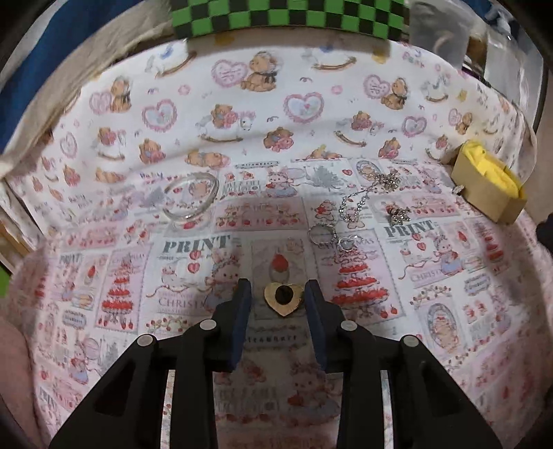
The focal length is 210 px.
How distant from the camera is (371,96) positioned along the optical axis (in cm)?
15.9

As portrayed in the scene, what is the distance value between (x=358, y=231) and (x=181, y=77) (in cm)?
19.4

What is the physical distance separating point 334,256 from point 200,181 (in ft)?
0.481

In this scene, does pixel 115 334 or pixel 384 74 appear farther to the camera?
pixel 384 74

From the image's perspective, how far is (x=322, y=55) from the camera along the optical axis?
128 mm

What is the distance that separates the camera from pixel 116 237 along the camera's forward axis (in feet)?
0.536

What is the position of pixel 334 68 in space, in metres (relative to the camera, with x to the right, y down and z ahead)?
(0.051, -0.139, 0.138)

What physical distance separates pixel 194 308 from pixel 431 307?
0.161 m

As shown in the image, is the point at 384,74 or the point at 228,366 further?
the point at 384,74

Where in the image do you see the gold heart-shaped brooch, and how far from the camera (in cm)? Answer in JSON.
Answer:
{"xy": [283, 298], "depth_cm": 12.3}

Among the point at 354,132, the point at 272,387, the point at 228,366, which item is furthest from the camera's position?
the point at 354,132

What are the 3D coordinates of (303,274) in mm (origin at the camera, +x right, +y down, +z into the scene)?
(18, 28, 135)

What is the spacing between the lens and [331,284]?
5.13 inches

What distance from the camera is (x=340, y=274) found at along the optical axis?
13.4cm

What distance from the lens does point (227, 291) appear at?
12.7 cm

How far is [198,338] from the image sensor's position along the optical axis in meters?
0.066

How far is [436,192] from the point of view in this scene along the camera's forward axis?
0.186 m

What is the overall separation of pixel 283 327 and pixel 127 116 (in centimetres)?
22.4
